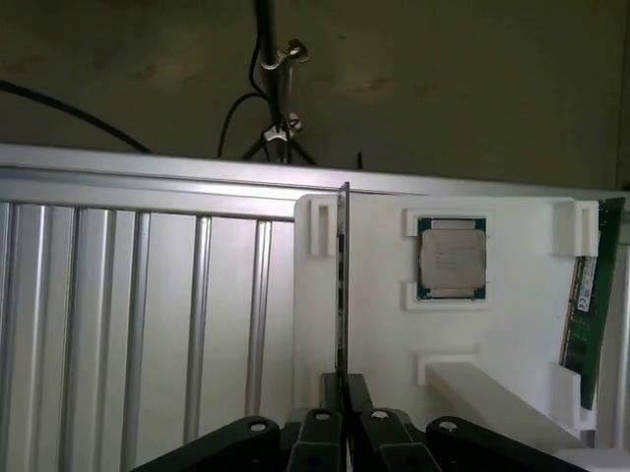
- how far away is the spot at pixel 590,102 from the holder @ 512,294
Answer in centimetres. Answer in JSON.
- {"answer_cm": 126.5}
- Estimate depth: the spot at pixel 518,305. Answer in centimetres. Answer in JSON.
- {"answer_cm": 25.8}
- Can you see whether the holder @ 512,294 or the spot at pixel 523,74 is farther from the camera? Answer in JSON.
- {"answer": "spot at pixel 523,74"}
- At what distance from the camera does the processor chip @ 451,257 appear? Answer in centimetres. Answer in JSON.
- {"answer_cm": 24.2}
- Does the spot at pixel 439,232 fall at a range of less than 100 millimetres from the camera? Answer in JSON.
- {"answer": false}
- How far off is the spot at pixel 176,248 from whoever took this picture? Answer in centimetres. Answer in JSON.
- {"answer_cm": 25.4}
